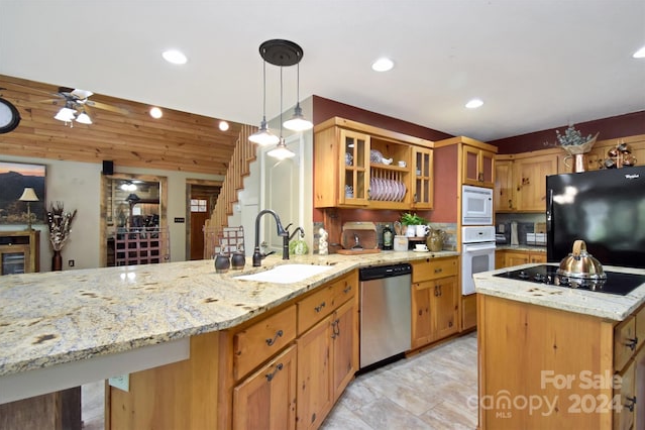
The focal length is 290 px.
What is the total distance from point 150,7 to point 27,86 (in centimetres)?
372

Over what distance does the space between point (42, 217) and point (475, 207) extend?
268 inches

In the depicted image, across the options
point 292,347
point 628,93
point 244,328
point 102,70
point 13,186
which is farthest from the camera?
point 13,186

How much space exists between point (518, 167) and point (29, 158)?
25.1 feet

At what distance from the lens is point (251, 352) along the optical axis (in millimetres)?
1094

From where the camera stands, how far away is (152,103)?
2.99 m

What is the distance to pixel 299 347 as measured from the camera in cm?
147

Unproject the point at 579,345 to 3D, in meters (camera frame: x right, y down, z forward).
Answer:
(1.09, 0.56, 1.25)

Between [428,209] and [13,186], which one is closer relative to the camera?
[428,209]

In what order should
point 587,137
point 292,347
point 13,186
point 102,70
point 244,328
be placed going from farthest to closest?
point 13,186 > point 587,137 > point 102,70 > point 292,347 > point 244,328

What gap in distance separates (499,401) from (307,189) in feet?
6.96

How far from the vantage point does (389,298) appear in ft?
8.27

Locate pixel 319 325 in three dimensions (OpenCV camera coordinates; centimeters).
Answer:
(-2, 64, 170)

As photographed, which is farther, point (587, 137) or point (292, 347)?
point (587, 137)

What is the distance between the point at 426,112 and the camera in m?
3.29

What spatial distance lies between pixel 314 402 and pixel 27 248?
19.0ft

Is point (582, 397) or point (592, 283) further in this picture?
point (592, 283)

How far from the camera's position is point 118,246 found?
16.5 feet

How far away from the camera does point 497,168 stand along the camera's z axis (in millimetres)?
4112

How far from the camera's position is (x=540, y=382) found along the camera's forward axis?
53.7 inches

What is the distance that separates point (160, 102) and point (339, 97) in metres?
1.81

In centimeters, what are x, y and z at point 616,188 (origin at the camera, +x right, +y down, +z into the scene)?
(247, -22, 248)

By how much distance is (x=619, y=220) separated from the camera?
2.45 meters
